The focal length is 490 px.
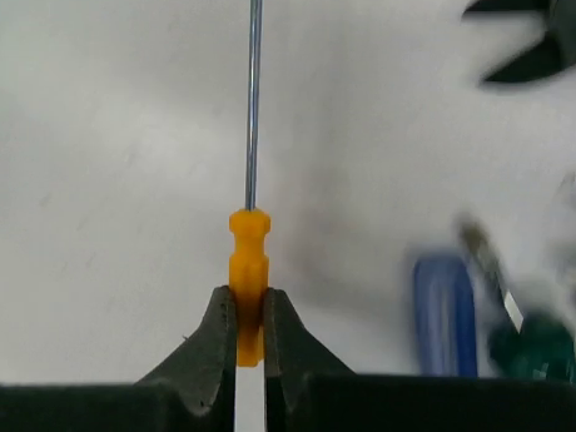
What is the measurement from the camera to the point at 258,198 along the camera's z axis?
186 mm

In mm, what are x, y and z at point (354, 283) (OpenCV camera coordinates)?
(25, 25, 186)

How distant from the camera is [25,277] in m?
0.223

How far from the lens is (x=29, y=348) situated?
234 millimetres

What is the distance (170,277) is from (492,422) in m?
0.182

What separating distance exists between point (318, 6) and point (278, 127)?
42 millimetres

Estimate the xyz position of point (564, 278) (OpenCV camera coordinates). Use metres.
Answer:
(0.091, 0.021, 0.167)

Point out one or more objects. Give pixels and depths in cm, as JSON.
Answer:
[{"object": "blue handle", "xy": [443, 316], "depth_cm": 16.9}, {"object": "thin screwdriver", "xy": [249, 241], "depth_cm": 13.5}]

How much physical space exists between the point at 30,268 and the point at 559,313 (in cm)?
21.7

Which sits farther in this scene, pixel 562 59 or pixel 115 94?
pixel 115 94

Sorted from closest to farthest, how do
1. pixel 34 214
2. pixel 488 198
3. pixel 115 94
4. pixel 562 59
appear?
1. pixel 562 59
2. pixel 488 198
3. pixel 115 94
4. pixel 34 214

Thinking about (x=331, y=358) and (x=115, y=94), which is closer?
(x=331, y=358)

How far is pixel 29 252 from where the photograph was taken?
219 millimetres

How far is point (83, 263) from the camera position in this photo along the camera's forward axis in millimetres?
214

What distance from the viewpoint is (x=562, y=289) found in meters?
0.168

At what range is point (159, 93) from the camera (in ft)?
0.608

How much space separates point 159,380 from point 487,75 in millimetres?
132

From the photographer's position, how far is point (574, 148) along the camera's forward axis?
158 millimetres
